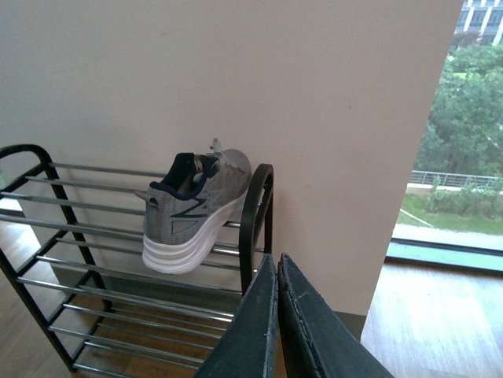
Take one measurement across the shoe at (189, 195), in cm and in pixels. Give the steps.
Real size ≈ 18.9 cm
Edges: (145, 265), (221, 147)
Size in the image = sqrt((221 - 145)^2 + (265 - 147)^2) = 140 px
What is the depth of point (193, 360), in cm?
78.8
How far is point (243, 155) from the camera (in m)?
0.54
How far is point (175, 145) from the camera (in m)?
0.60
